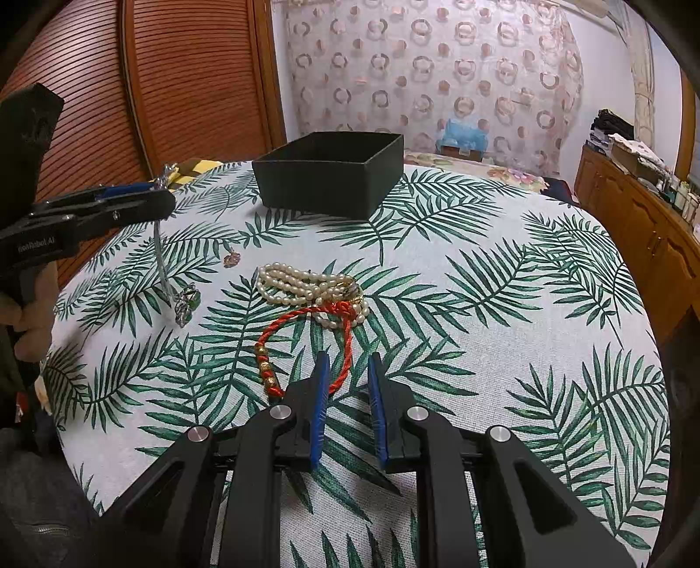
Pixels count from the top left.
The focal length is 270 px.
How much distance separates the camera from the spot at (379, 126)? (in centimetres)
182.0 centimeters.
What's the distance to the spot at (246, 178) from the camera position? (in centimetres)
36.9 centimeters.
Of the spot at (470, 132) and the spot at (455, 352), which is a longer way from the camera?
The spot at (470, 132).
